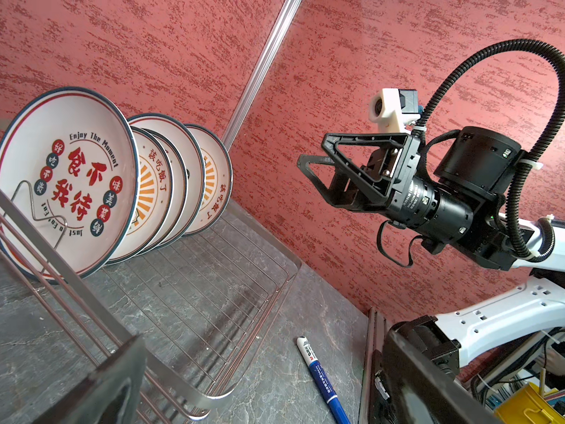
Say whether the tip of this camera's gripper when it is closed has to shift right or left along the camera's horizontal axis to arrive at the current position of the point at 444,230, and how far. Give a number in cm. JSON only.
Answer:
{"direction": "right", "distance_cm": 19.0}

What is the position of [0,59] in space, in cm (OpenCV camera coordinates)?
(-45.3, -22.8, 34.4)

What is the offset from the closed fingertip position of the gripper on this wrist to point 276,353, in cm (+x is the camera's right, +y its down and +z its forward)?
(-0.3, 16.4, 29.3)

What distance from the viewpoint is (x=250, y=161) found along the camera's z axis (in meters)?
0.900

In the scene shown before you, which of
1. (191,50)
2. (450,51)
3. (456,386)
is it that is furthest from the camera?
(450,51)

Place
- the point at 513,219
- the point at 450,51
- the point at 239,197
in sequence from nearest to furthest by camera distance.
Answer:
the point at 513,219, the point at 450,51, the point at 239,197

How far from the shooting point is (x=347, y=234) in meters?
0.784

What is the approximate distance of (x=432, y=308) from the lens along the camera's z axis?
2.342ft

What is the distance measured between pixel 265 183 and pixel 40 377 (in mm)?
740

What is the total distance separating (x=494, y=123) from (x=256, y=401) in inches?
30.98

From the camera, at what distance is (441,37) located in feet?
2.194

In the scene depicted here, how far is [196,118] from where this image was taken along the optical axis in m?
0.745

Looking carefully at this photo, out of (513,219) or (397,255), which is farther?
(397,255)

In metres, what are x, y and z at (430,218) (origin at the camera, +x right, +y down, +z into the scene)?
(0.163, 0.007, 0.280)

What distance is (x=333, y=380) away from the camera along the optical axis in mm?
416

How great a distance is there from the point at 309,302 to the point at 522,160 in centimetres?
43.9

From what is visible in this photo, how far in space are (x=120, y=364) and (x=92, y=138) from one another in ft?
0.900

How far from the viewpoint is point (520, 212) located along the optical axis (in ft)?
2.073

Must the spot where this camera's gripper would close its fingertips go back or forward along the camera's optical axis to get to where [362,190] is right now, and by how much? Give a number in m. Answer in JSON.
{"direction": "forward", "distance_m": 0.150}

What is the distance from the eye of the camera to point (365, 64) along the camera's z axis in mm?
739

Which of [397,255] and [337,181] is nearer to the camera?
[337,181]

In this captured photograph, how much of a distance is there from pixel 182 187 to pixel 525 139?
2.605 feet

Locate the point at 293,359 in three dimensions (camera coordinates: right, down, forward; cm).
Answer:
(1.7, 22.8, 40.0)

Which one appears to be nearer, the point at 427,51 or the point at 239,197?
the point at 427,51

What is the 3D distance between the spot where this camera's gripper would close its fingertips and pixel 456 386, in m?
0.062

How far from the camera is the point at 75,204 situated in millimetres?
252

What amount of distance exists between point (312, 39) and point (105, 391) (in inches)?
37.02
